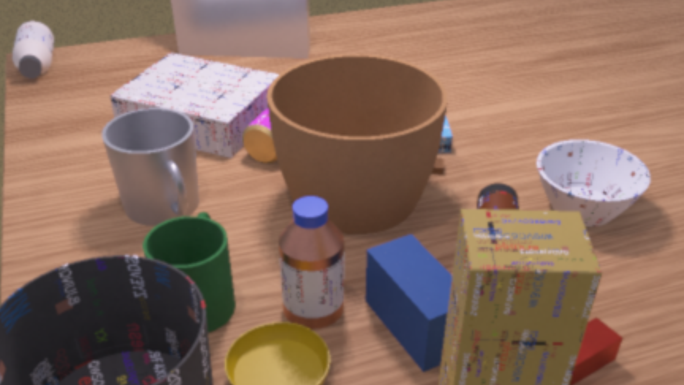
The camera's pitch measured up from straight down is 55 deg.
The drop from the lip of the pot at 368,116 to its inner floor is 0.128 metres.
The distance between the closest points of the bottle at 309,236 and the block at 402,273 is 0.022 metres.
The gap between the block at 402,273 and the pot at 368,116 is 0.070 metres.
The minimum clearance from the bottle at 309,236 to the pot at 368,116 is 0.068 metres.
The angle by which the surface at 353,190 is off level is 81 deg.
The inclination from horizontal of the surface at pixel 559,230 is 0 deg.
